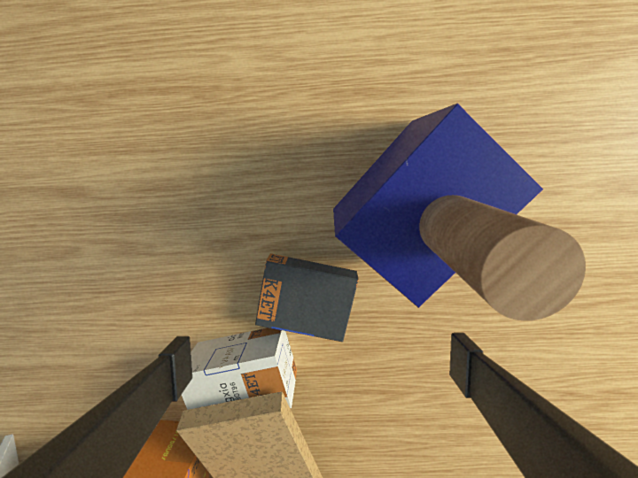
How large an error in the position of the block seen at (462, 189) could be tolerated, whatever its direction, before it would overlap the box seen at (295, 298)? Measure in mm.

About 22 millimeters.

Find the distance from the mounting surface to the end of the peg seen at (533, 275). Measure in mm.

About 62 millimeters.

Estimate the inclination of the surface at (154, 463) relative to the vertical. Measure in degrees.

About 0 deg.

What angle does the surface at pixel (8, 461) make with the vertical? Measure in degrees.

About 28 deg.

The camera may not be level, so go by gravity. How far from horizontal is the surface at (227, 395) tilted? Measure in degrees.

About 0 deg.

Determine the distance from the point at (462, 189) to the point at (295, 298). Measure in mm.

About 126 millimeters.

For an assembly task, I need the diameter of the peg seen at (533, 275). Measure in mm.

About 26 millimeters.

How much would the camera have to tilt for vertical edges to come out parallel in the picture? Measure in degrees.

About 75 deg.

